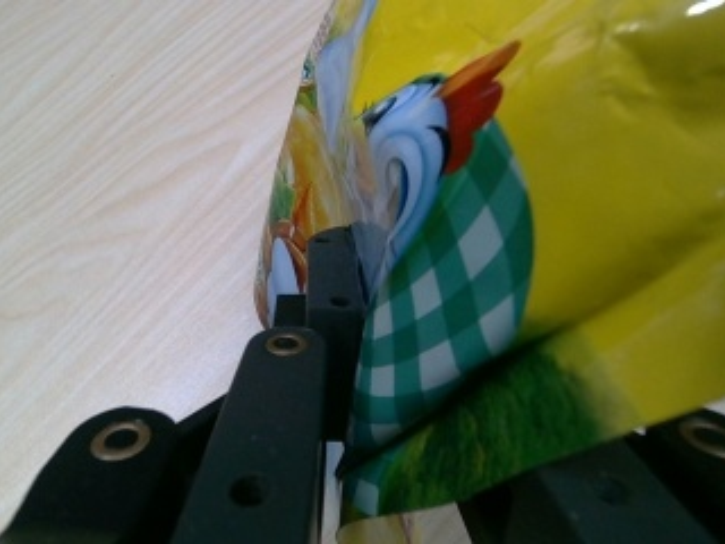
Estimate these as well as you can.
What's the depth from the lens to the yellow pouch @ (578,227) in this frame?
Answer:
5.1 centimeters
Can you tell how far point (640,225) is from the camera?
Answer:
4.8 centimeters
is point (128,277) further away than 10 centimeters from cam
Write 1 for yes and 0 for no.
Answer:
1
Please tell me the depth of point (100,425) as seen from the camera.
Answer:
6.3 centimeters
